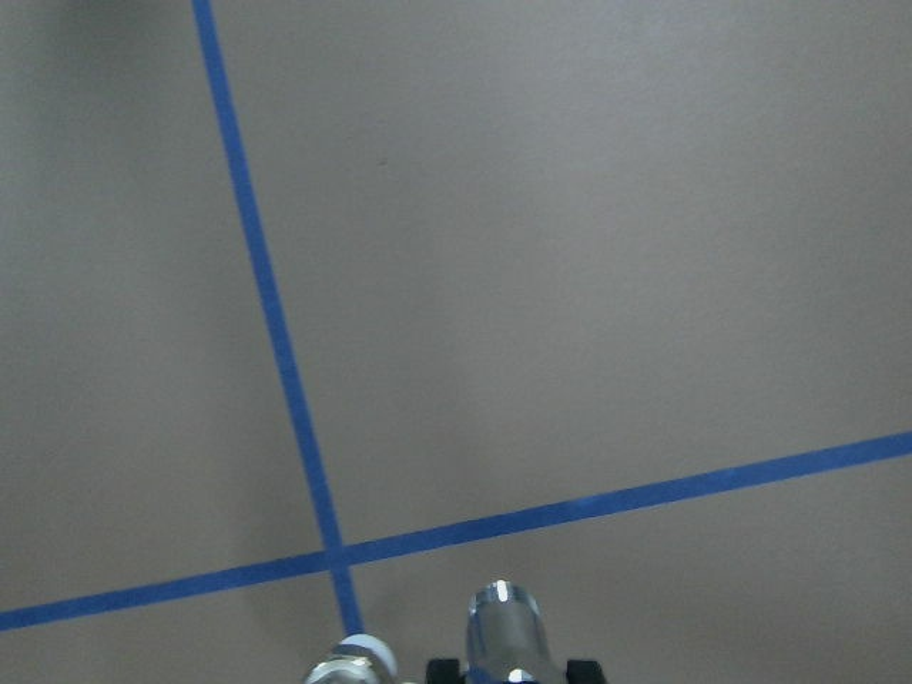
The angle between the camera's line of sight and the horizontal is 81 degrees.
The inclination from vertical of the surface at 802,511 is 90 degrees.
